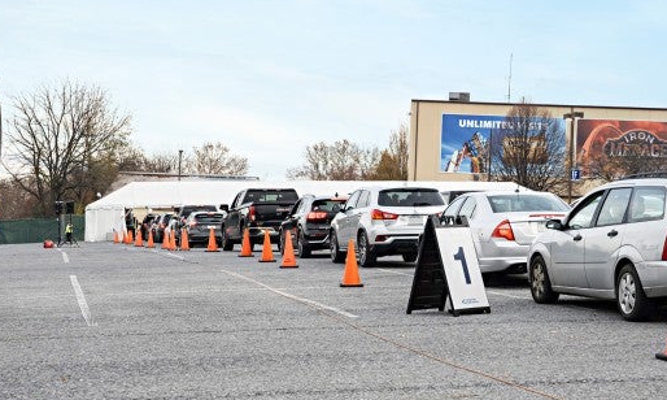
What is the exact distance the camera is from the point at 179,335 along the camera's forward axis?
11454mm

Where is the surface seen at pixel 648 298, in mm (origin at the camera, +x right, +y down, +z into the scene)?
(3231, 1007, 11809)

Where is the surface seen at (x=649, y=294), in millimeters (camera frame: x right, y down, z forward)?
(3228, 962, 11746)

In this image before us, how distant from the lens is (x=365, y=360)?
9.44m

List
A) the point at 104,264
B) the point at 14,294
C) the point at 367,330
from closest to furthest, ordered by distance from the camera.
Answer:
the point at 367,330 → the point at 14,294 → the point at 104,264

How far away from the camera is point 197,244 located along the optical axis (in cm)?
4808

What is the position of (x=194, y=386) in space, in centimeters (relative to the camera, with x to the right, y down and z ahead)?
(-98, 131, 822)

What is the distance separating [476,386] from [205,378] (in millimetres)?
2016

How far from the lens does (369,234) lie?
22991mm

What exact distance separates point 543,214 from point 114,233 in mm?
57938

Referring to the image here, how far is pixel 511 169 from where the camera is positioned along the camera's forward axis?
235ft

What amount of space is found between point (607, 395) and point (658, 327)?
4246mm

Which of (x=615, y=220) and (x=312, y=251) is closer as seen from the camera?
(x=615, y=220)

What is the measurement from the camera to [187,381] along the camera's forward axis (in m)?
8.47

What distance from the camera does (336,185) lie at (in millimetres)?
75232

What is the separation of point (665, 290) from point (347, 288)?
6.57 metres

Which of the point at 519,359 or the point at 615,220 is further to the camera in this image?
the point at 615,220

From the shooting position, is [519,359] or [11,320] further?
[11,320]

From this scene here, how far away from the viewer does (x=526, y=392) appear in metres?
7.73

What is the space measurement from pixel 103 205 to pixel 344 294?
6228 centimetres

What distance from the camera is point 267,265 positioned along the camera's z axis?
991 inches

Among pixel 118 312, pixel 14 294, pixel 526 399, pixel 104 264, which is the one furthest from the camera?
pixel 104 264

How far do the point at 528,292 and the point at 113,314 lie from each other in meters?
5.98
